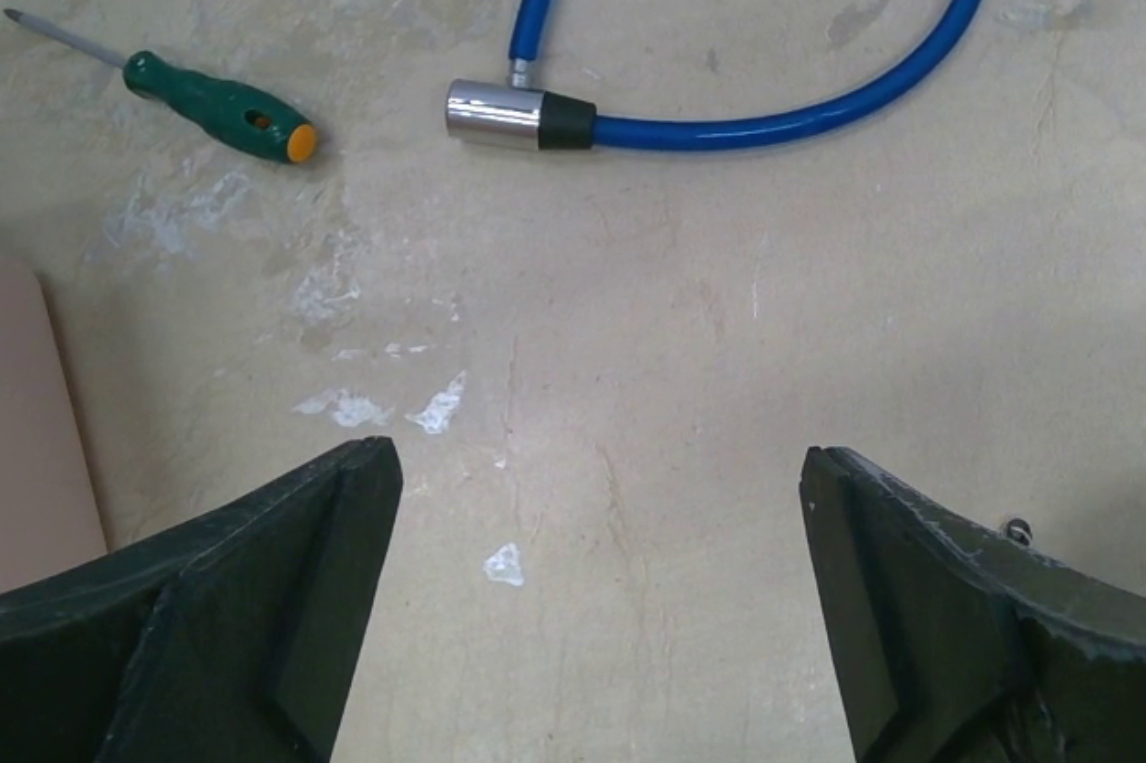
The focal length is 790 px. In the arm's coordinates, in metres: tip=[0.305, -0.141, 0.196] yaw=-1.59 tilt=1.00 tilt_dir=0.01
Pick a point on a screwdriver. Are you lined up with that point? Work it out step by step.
Screwdriver: at (242, 114)
Spot straight below the gripper: (633, 456)
Error right in the image ≈ -0.161 m
Error up in the image ≈ 0.137 m
Image right, in the arm's axes = (cos(yaw), sin(yaw)) = (cos(-1.59), sin(-1.59)) = (-0.019, -1.000)
Image up, in the arm's axes = (-sin(yaw), cos(yaw)) = (1.000, -0.019)
Move = error right × image right + error up × image up = -0.161 × (-0.019, -1.000) + 0.137 × (1.000, -0.019) = (0.140, 0.158) m
Target = tip + move = (0.305, -0.141) + (0.140, 0.158) = (0.445, 0.017) m
Distance to move = √(0.140² + 0.158²) = 0.211 m
Lined up (within 0.02 m)? 0.211 ≥ 0.02, so no
